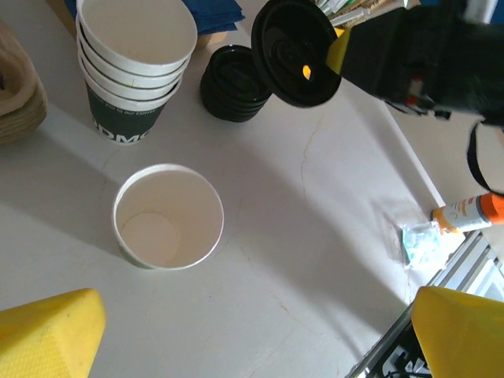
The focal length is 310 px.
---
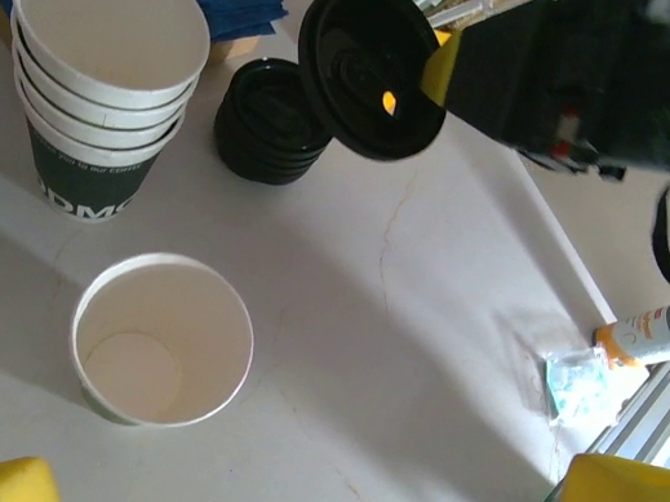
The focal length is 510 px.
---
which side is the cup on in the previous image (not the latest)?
Left.
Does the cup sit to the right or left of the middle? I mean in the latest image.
Left.
